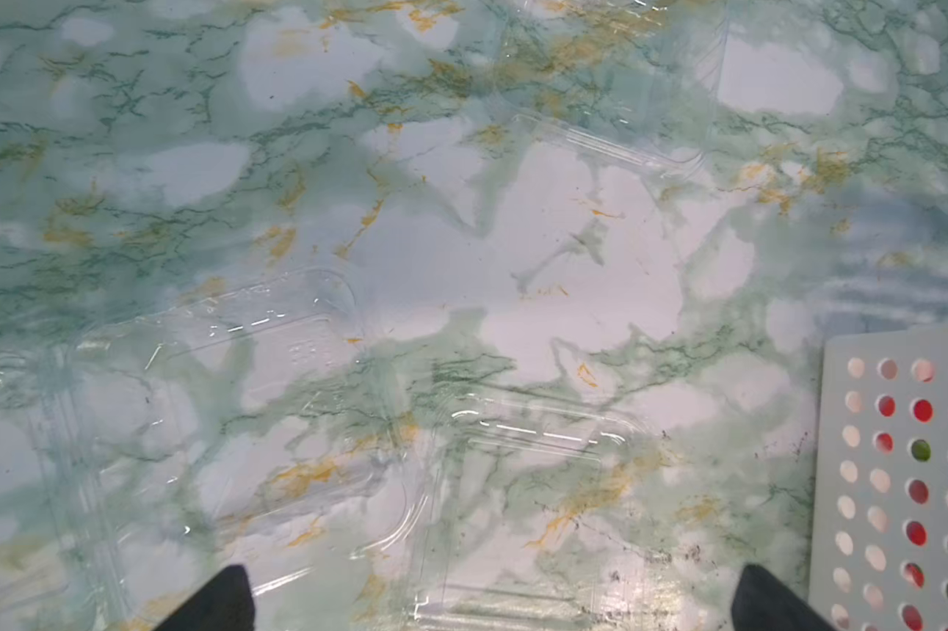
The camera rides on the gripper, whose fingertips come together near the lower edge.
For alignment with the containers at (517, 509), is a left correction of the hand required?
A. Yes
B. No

B

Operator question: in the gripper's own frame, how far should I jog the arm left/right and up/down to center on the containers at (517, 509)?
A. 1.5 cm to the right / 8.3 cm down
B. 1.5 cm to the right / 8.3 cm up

A

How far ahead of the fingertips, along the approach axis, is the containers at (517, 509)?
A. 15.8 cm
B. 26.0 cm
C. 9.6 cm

C

